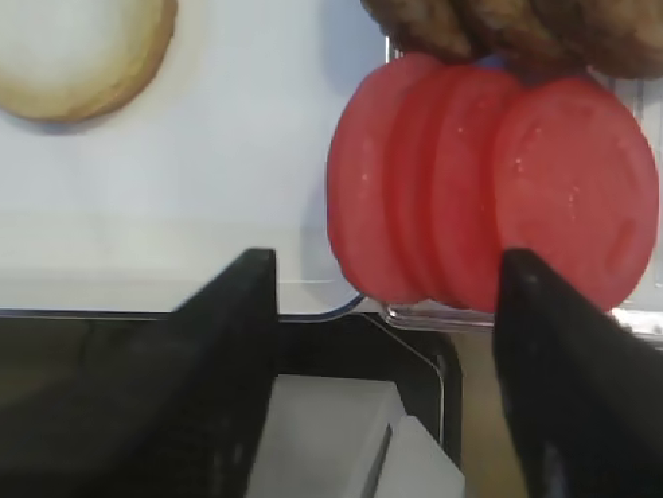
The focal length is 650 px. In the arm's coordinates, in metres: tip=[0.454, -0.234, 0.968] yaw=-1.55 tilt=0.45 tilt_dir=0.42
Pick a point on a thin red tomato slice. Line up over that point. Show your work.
Thin red tomato slice: at (461, 220)
Spot straight below the gripper: (434, 252)
Error right in the picture ≈ 0.008 m
Error up in the picture ≈ 0.010 m
Picture right, in the arm's axes = (cos(yaw), sin(yaw)) = (cos(-1.55), sin(-1.55)) = (0.021, -1.000)
Picture up, in the arm's axes = (-sin(yaw), cos(yaw)) = (1.000, 0.021)
Move = error right × picture right + error up × picture up = 0.008 × (0.021, -1.000) + 0.010 × (1.000, 0.021) = (0.010, -0.008) m
Target = tip + move = (0.454, -0.234) + (0.010, -0.008) = (0.464, -0.242) m
Length of the move = √(0.010² + (-0.008)²) = 0.013 m
Lined up before the move (within 0.02 m)? 0.013 < 0.02, so yes
